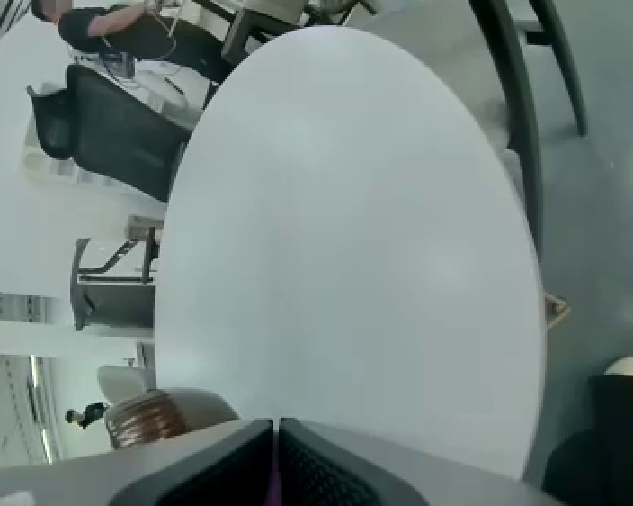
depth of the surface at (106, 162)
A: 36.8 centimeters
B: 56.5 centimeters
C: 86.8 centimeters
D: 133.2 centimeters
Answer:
C
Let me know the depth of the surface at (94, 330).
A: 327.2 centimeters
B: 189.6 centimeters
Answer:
B
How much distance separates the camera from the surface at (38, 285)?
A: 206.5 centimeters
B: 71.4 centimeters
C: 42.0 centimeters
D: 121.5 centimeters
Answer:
A
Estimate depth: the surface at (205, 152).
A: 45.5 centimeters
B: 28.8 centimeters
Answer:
B
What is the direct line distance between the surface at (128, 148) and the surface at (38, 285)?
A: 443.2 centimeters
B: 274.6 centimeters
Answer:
B
